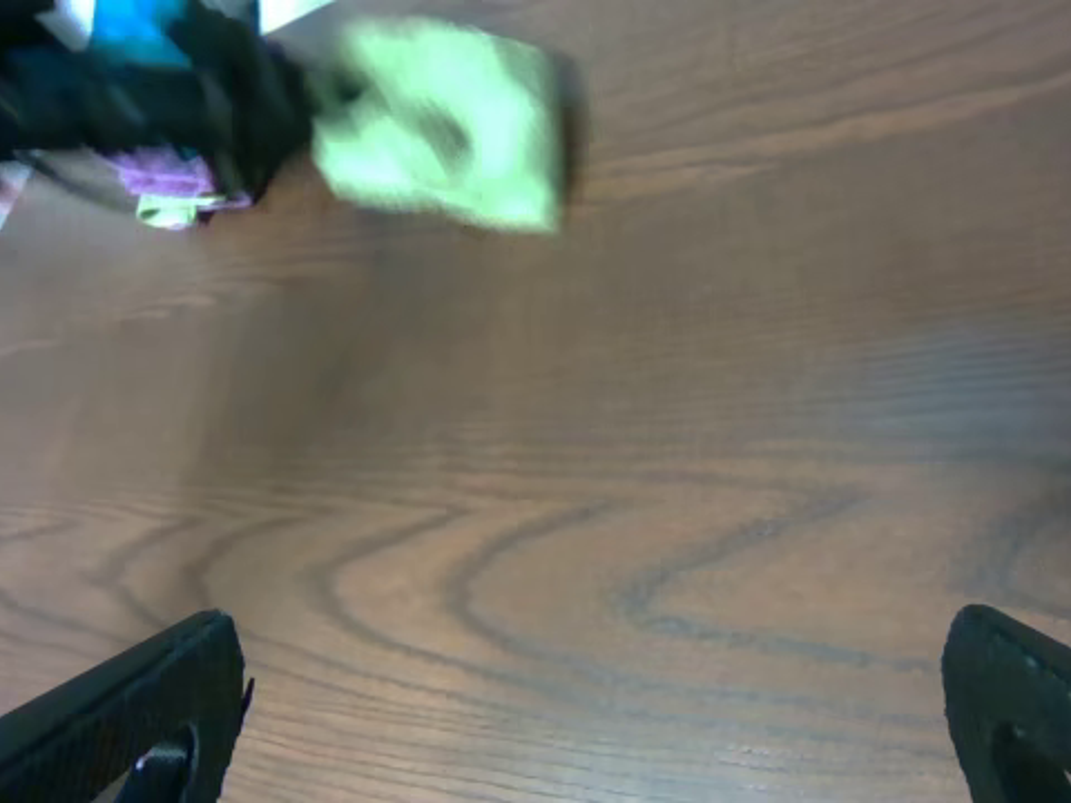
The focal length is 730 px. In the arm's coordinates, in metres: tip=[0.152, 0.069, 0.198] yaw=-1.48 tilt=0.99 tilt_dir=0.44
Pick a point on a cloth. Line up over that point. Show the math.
Cloth: at (442, 143)
Going straight down, the gripper lands at: (854, 731)
Error right in the image ≈ -0.170 m
Error up in the image ≈ 0.311 m
Image right, in the arm's axes = (cos(yaw), sin(yaw)) = (cos(-1.48), sin(-1.48)) = (0.091, -0.996)
Image up, in the arm's axes = (-sin(yaw), cos(yaw)) = (0.996, 0.091)
Move = error right * image right + error up * image up = -0.170 * (0.091, -0.996) + 0.311 * (0.996, 0.091) = (0.294, 0.198) m
Target = tip + move = (0.152, 0.069) + (0.294, 0.198) = (0.446, 0.267) m
Length of the move = sqrt(0.294^2 + 0.198^2) = 0.354 m
Lined up before the move (within 0.02 m)? 0.354 >= 0.02, so no
